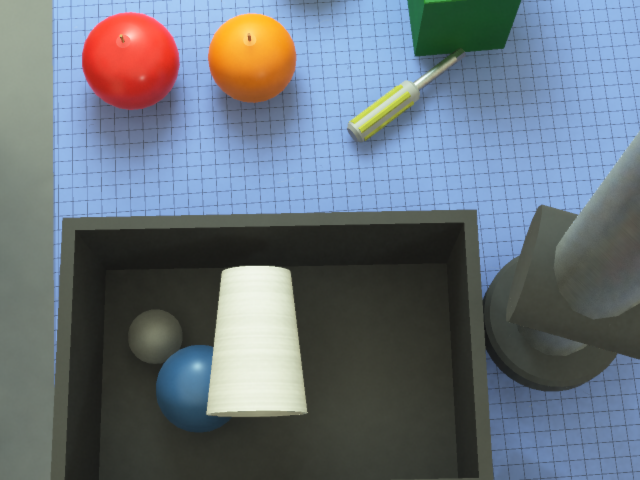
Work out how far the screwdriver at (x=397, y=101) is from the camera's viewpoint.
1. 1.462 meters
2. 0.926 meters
2
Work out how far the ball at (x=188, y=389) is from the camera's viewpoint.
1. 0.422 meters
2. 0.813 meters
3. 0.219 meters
2
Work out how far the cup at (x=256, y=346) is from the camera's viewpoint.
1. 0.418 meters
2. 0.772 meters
2
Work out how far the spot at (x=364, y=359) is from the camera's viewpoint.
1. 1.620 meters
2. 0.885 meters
2
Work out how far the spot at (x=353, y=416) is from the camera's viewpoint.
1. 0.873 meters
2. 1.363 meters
1
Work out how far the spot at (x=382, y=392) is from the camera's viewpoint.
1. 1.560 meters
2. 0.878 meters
2
